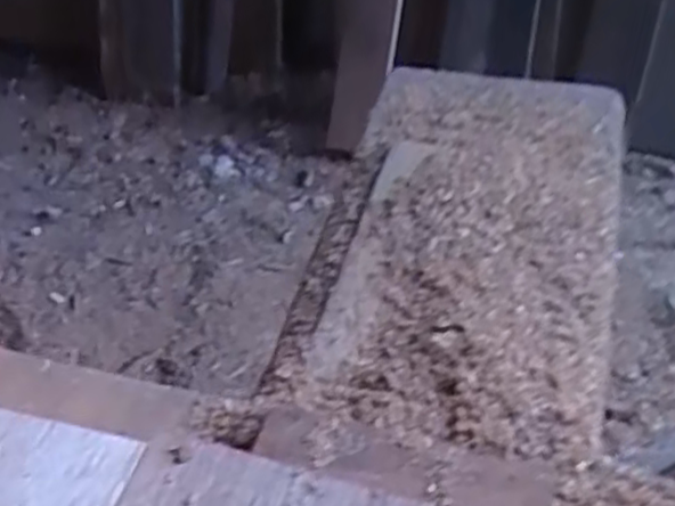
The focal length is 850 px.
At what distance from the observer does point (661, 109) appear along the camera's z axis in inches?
63.85

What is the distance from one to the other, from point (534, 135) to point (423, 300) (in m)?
0.22

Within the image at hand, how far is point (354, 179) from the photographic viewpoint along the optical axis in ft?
2.11

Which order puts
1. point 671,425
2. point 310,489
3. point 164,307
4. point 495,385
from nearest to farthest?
point 310,489, point 495,385, point 671,425, point 164,307

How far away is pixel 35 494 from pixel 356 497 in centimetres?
15.7

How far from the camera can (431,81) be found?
2.480 feet

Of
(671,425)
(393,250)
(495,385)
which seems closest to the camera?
(495,385)

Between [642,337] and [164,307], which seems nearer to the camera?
[642,337]

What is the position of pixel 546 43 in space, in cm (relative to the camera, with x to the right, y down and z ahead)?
(39.7, -39.7, 161.9)

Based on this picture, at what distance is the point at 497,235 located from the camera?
22.78 inches

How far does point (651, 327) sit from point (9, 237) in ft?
3.98

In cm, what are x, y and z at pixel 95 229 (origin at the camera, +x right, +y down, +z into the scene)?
(-47.7, -4.6, 167.9)

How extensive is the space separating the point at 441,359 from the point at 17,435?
232 mm

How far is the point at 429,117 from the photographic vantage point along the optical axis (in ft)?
2.29

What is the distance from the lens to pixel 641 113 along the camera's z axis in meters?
1.63

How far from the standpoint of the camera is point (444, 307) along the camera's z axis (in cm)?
52.5

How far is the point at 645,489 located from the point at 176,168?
1513mm

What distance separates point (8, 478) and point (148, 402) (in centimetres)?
9.2

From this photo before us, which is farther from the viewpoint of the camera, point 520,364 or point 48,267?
point 48,267

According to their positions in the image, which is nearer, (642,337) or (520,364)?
(520,364)

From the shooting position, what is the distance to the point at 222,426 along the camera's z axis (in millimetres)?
477

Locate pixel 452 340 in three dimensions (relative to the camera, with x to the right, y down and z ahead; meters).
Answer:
(0.067, 0.051, 0.497)

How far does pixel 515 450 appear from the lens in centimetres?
44.0
